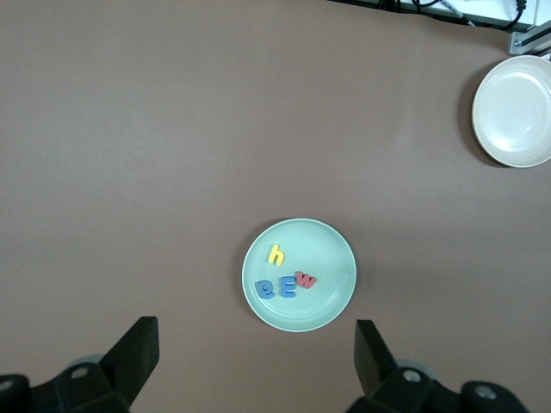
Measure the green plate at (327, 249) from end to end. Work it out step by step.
True span ≈ 20.0 cm
Edges: (258, 316), (340, 234)
Apparent span = √((340 - 258)² + (316 - 234)²) = 116 px
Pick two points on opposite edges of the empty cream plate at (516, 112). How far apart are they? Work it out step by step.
True span ≈ 19.5 cm
Edges: (510, 58), (510, 166)
Apparent span = 166 - 58 = 108 px
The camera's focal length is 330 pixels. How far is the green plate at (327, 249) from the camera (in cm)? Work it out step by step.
Depth = focal length · true span / apparent span = 330 · 20.0 / 116 = 56.9 cm
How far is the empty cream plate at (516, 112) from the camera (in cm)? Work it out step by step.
Depth = focal length · true span / apparent span = 330 · 19.5 / 108 = 59.6 cm
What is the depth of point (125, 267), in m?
0.569
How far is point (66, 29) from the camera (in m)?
0.535
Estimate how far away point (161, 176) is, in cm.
56.6
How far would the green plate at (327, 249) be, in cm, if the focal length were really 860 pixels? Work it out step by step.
Depth = focal length · true span / apparent span = 860 · 20.0 / 116 = 148.3 cm
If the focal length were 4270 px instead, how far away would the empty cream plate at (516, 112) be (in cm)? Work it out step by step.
Depth = focal length · true span / apparent span = 4270 · 19.5 / 108 = 771.0 cm
